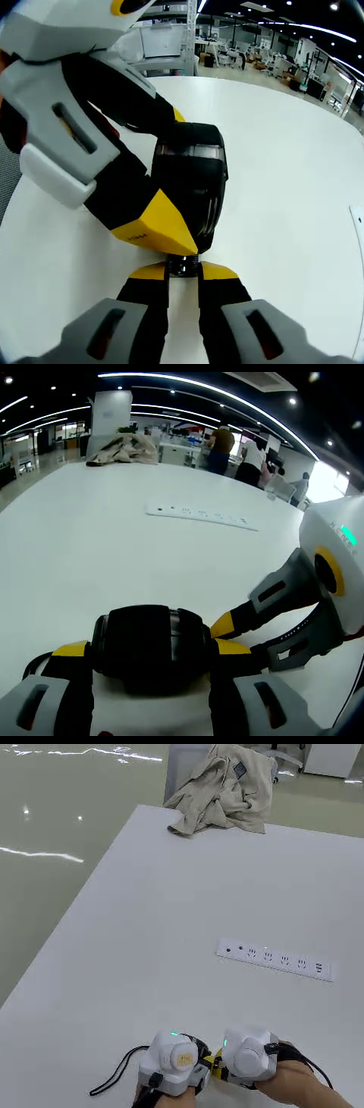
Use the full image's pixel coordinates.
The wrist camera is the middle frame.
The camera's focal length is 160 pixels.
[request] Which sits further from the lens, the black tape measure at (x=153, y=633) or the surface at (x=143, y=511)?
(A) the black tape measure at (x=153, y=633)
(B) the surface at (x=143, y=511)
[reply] B
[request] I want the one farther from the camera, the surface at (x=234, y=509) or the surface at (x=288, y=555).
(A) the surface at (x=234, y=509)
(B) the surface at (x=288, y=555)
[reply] A
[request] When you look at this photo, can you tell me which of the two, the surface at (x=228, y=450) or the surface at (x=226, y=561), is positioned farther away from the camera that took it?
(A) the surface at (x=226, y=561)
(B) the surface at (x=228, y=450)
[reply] B
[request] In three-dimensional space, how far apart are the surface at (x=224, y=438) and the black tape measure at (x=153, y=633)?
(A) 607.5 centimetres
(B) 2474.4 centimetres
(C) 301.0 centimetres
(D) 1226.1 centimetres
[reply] C
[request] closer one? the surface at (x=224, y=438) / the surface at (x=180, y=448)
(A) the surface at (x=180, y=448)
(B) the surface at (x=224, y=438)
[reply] B
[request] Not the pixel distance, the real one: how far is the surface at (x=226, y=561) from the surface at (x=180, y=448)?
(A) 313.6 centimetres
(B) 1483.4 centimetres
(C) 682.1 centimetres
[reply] A
